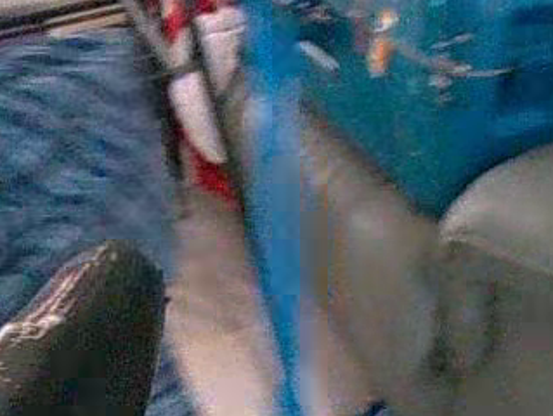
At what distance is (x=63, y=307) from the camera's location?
0.079 metres

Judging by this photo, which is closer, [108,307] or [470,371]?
[108,307]

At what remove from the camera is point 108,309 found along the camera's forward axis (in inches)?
3.27

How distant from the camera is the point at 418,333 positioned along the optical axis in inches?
26.32

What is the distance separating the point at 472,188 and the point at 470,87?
0.083 m

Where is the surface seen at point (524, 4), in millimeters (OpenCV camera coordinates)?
(195, -159, 542)

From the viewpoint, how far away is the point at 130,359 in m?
0.088

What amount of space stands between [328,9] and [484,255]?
13.28 inches

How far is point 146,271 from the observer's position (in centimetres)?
9.7

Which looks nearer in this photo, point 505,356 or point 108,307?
point 108,307

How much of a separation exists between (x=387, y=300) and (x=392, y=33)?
258 mm

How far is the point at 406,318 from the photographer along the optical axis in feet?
2.207

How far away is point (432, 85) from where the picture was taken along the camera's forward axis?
0.592m

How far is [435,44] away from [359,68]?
13.7 centimetres

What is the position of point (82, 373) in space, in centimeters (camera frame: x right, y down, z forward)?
(-2.0, 1.7, 7.4)

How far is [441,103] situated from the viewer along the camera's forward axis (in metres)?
0.593

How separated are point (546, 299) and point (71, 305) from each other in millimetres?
475

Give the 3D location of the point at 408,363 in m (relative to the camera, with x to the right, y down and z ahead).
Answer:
(0.137, 0.161, 0.706)

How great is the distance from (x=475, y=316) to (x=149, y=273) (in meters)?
0.539

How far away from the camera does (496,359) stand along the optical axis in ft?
1.973
